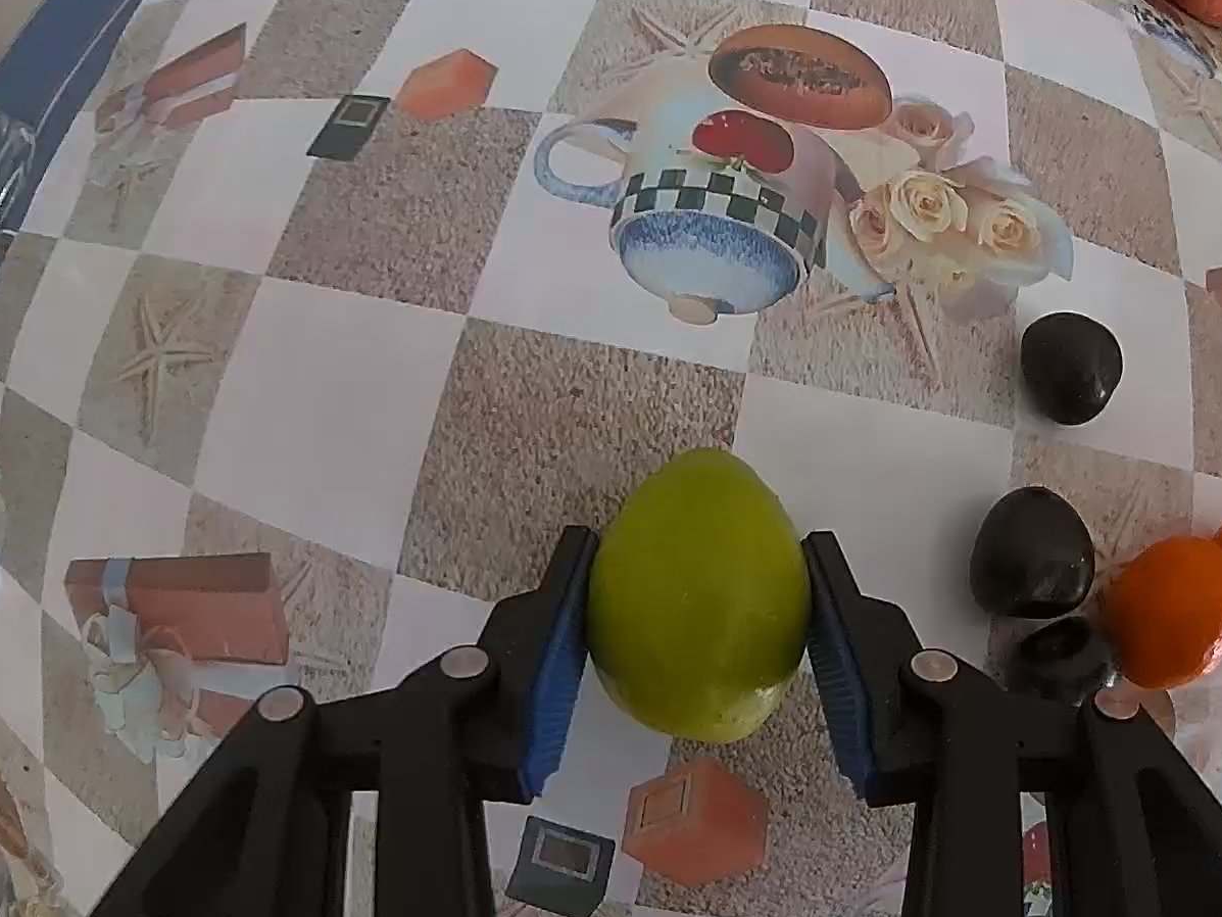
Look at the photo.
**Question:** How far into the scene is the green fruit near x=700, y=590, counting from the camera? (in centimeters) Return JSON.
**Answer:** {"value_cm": 9.2}

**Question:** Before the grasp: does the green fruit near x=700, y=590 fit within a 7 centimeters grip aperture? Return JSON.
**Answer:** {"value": true}

